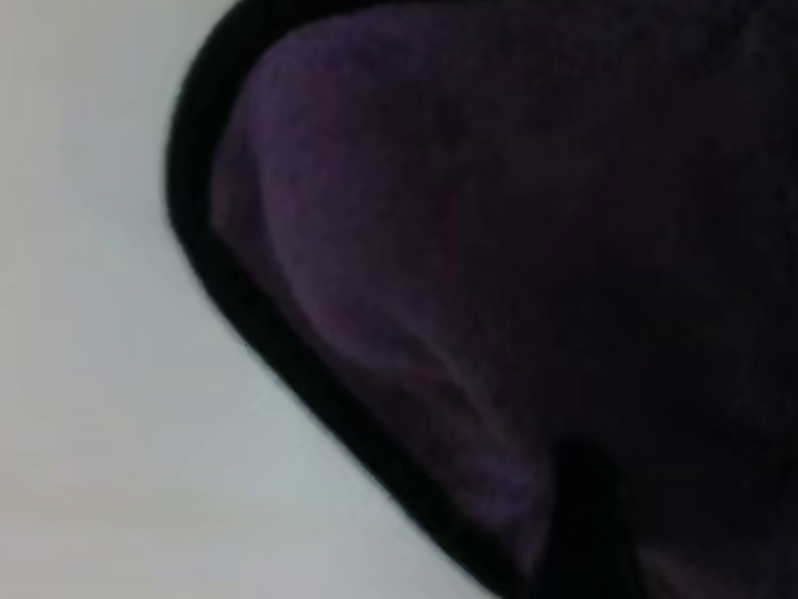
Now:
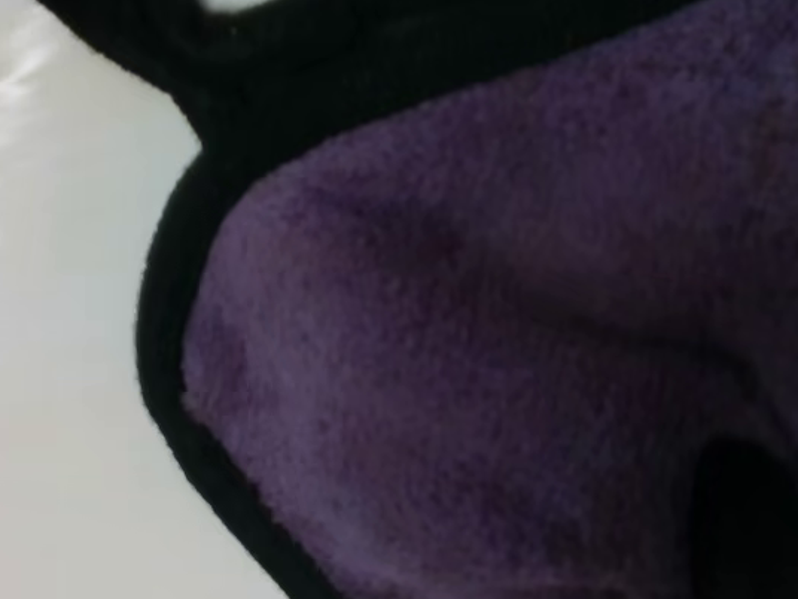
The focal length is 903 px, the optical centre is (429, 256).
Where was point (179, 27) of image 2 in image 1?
out of view
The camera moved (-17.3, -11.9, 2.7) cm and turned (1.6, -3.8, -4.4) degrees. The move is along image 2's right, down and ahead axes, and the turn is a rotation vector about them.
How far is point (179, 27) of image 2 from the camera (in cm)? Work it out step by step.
Same point in image 1: out of view, so can't triangulate
Depth ~ 13.8 cm
